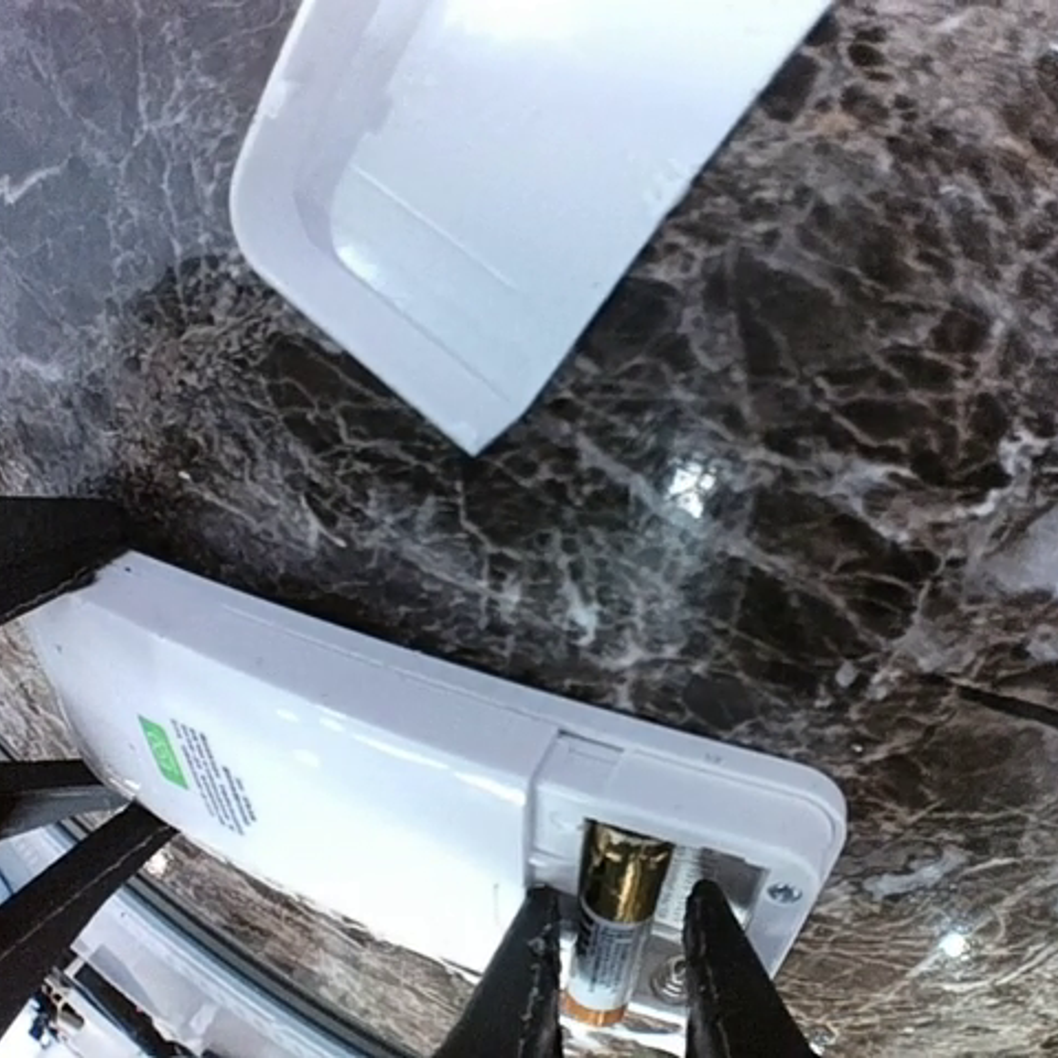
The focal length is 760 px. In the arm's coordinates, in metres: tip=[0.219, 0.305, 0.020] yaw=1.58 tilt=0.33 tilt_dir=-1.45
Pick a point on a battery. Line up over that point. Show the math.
Battery: pixel (624, 865)
Where the gripper would land: (623, 914)
Offset right in the image ≈ 0.002 m
Offset up in the image ≈ 0.018 m
Image right, in the arm's axes = (cos(yaw), sin(yaw)) = (cos(1.58), sin(1.58)) = (-0.009, 1.000)
Image up, in the arm's axes = (-sin(yaw), cos(yaw)) = (-1.000, -0.009)
Move = offset right × image right + offset up × image up = 0.002 × (-0.009, 1.000) + 0.018 × (-1.000, -0.009) = (-0.018, 0.002) m
Goal = tip + move = (0.219, 0.305) + (-0.018, 0.002) = (0.201, 0.307) m
Length of the move = √((-0.018)² + 0.002²) = 0.018 m
Lined up before moving (within 0.02 m)? 0.018 < 0.02, so yes
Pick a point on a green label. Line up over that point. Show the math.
Green label: pixel (159, 739)
Where the gripper would land: (623, 914)
Offset right in the image ≈ -0.075 m
Offset up in the image ≈ 0.014 m
Image right, in the arm's axes = (cos(yaw), sin(yaw)) = (cos(1.58), sin(1.58)) = (-0.009, 1.000)
Image up, in the arm's axes = (-sin(yaw), cos(yaw)) = (-1.000, -0.009)
Move = offset right × image right + offset up × image up = -0.075 × (-0.009, 1.000) + 0.014 × (-1.000, -0.009) = (-0.013, -0.075) m
Goal = tip + move = (0.219, 0.305) + (-0.013, -0.075) = (0.206, 0.230) m
Length of the move = √((-0.013)² + (-0.075)²) = 0.076 m
Lined up before moving (within 0.02 m)? 0.076 ≥ 0.02, so no
